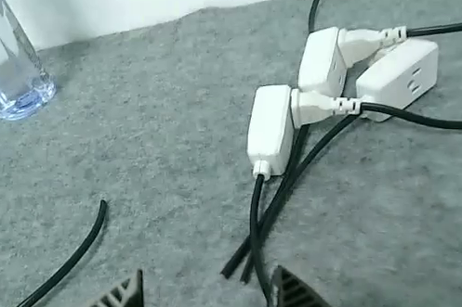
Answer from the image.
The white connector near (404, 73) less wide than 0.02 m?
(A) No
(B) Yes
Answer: (A)
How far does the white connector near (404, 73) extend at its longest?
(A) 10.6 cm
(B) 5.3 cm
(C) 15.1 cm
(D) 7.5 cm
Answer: (B)
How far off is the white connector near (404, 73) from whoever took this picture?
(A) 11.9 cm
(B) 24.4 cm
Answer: (B)
